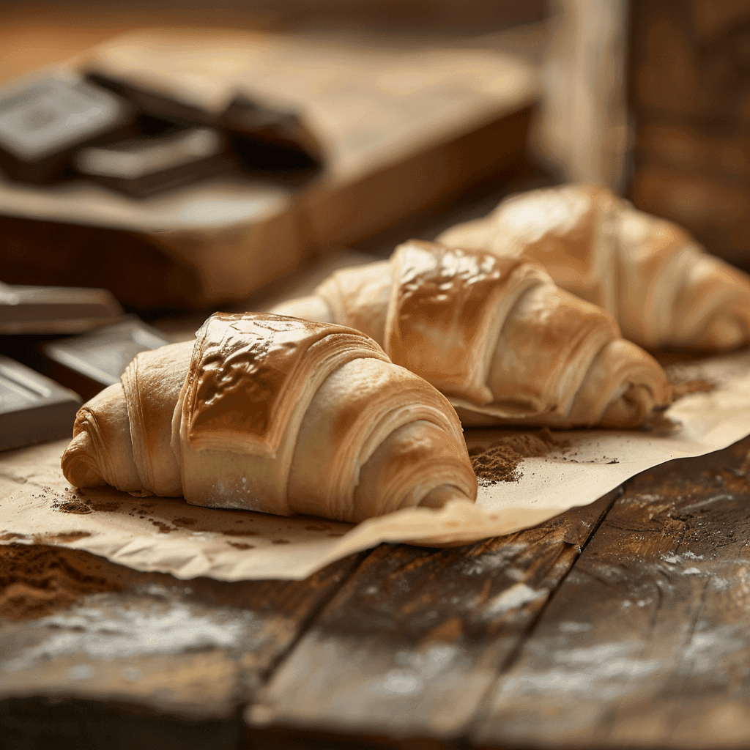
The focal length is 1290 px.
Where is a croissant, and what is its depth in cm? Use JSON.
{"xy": [272, 425], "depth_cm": 34.6}
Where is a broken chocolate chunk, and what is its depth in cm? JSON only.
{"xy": [154, 160], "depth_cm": 56.6}
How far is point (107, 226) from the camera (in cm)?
52.8
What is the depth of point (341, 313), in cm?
41.7
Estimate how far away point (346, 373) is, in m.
0.357
